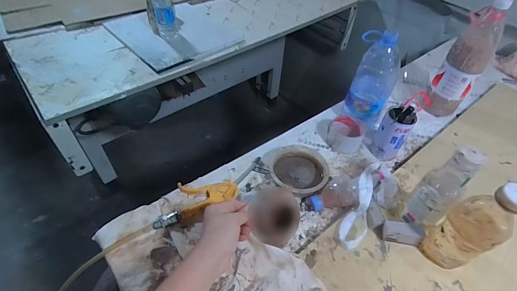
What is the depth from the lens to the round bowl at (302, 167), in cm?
63.9
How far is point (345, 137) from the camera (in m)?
0.702
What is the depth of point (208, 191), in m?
0.605
